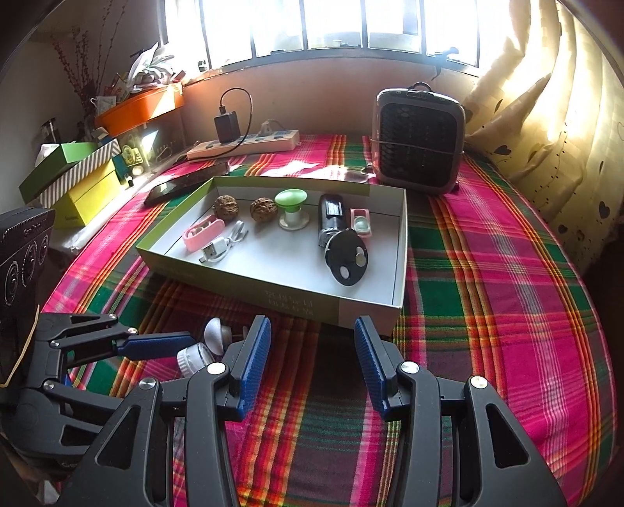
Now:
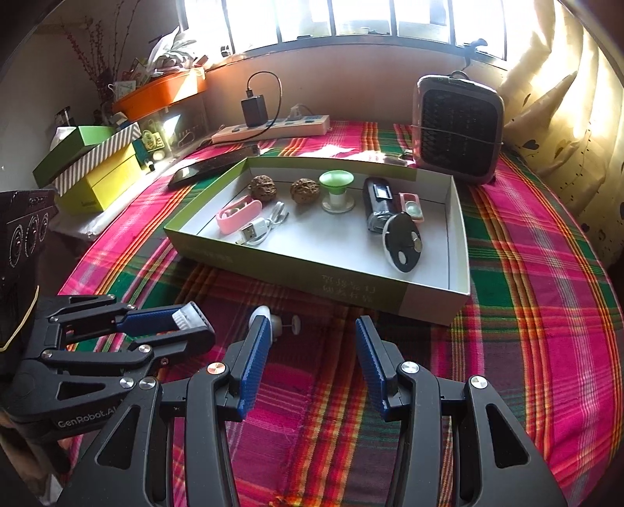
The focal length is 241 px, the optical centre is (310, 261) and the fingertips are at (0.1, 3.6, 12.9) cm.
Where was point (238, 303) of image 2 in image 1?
[199, 315]
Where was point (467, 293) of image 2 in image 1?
[398, 306]
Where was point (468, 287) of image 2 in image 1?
[401, 300]
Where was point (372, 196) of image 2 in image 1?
[323, 213]
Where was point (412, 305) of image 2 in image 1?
[350, 317]
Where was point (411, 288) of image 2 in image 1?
[343, 303]
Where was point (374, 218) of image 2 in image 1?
[323, 235]
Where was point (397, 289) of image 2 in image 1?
[333, 303]
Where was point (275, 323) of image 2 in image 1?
[225, 333]
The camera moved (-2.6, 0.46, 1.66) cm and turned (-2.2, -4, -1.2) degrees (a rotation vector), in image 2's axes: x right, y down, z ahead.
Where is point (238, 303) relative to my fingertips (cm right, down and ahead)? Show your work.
Match in image 1: (199, 315)
Lens distortion: too large to triangulate
Estimated depth ≈ 17.0 cm
Right of the camera ≈ -5.3 cm
Down from the camera ≈ 3.1 cm
From the fingertips = (right, down, depth) - fingertips = (-5.3, 3.1, 17.0) - (0.1, 3.6, 12.9) = (-5.4, -0.5, 4.1) cm
Would the fingertips close on that exact spot? no
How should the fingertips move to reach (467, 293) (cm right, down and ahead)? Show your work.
Match in image 1: (398, 306)
Lens distortion: too large to triangulate
Estimated depth ≈ 11.0 cm
Right of the camera ≈ 8.5 cm
Down from the camera ≈ 1.7 cm
From the fingertips = (right, down, depth) - fingertips = (8.5, 1.7, 11.0) - (0.1, 3.6, 12.9) = (8.4, -1.9, -1.9) cm
Would the fingertips close on that exact spot? no
